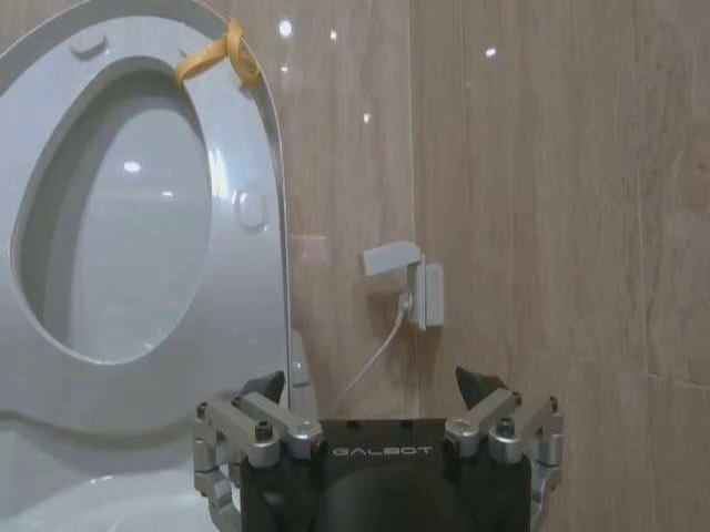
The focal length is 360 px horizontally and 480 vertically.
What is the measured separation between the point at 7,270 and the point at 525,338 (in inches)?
23.01

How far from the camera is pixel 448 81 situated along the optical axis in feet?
2.220

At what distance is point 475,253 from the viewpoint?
22.84 inches

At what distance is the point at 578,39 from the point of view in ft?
1.212

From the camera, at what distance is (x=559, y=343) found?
394 mm

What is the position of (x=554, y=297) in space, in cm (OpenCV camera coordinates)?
(21.8, 2.2, 40.4)

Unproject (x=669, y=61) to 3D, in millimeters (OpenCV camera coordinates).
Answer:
(241, -123, 280)

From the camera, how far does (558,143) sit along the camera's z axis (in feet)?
1.305

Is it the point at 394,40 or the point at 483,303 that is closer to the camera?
the point at 483,303

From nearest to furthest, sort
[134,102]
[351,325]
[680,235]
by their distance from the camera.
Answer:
1. [680,235]
2. [134,102]
3. [351,325]

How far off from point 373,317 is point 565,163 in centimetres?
51.4

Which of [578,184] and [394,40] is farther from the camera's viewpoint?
[394,40]

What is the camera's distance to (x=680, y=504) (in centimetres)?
26.8

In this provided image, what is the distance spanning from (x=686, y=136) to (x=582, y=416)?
0.682 ft

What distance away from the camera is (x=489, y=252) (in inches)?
21.09

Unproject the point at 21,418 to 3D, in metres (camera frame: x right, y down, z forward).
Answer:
(-0.362, 0.118, 0.381)

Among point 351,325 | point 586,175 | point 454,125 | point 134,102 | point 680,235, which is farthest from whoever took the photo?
point 351,325

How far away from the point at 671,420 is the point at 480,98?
0.412 meters

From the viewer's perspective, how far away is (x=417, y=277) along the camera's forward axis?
0.714m

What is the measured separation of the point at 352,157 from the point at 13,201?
590 mm

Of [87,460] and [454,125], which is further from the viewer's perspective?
[454,125]

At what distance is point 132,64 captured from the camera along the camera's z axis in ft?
1.639

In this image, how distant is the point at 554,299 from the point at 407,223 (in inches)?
18.49
